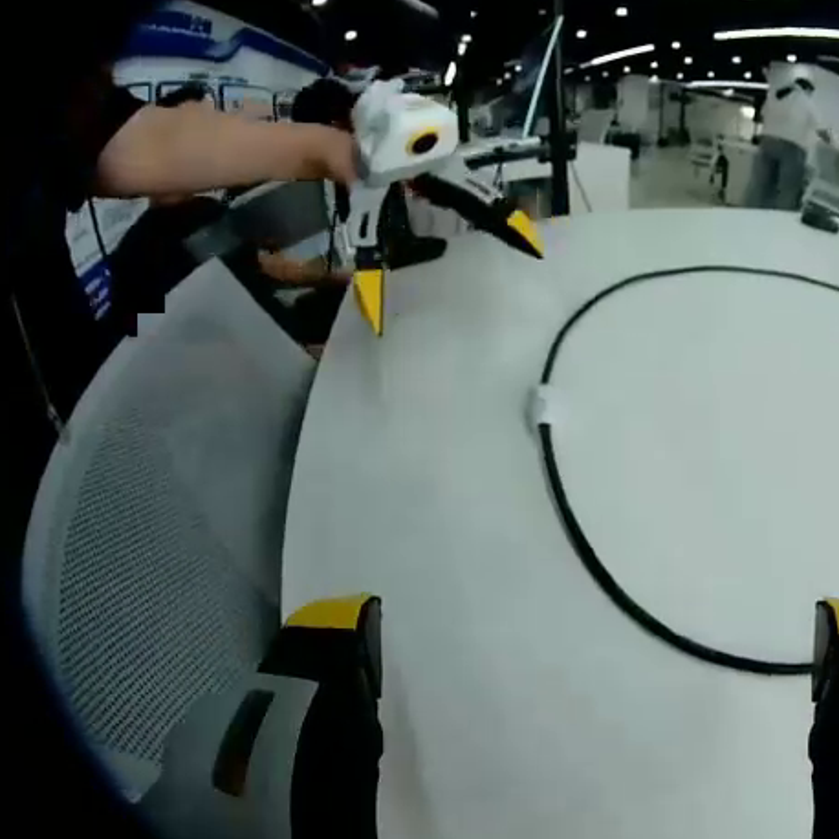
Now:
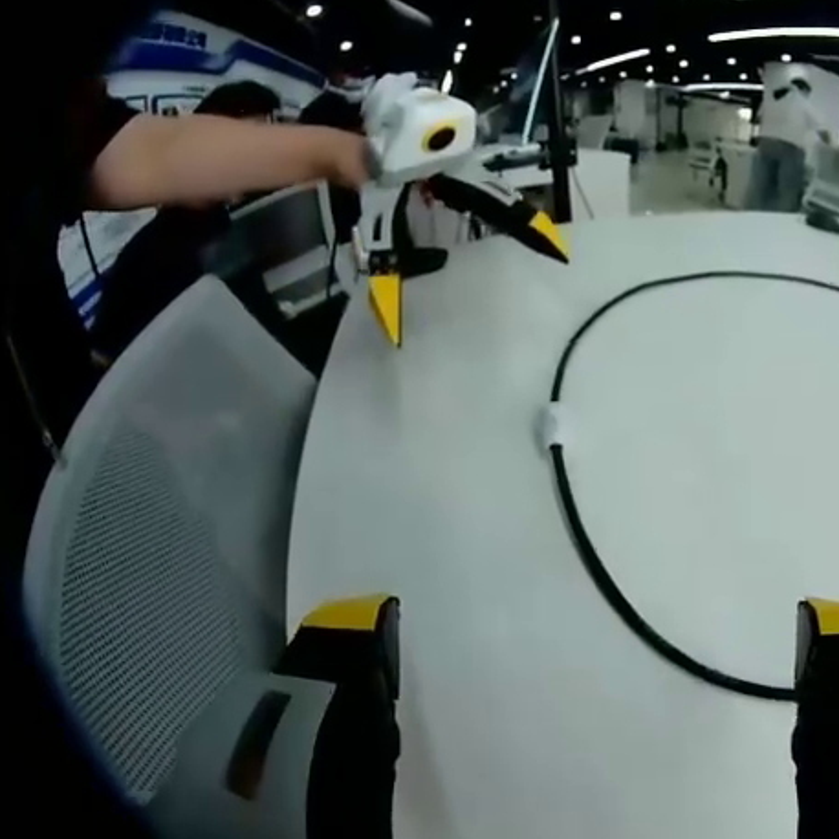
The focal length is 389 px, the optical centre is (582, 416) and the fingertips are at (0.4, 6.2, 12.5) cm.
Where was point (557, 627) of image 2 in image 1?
[546, 606]
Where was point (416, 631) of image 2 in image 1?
[397, 630]
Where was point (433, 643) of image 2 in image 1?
[420, 626]
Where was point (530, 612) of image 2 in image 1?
[518, 590]
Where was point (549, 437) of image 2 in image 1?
[537, 417]
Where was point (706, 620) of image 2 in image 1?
[696, 599]
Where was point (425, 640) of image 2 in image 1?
[409, 632]
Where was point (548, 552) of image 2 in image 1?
[536, 532]
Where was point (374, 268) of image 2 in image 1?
[360, 263]
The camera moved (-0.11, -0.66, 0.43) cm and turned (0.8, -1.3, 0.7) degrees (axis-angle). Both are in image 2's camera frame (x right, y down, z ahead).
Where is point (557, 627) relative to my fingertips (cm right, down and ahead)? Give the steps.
In image 1: (546, 606)
Lens distortion: too large to triangulate
Depth by eye ≈ 16.3 cm
Right of the camera ≈ -1.2 cm
Down from the camera ≈ 9.9 cm
From the fingertips = (right, down, depth) − fingertips = (-1.2, 9.9, 16.3) − (0.4, 6.2, 12.5) = (-1.6, 3.7, 3.8) cm
Is that point where the fingertips would close? no
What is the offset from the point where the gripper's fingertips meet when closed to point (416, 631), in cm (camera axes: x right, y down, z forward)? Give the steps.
In image 1: (397, 630)
Lens distortion: too large to triangulate
Depth by eye ≈ 15.9 cm
Right of the camera ≈ -8.2 cm
Down from the camera ≈ 10.7 cm
From the fingertips = (right, down, depth) − fingertips = (-8.2, 10.7, 15.9) − (0.4, 6.2, 12.5) = (-8.6, 4.5, 3.4) cm
Is that point where the fingertips would close? no
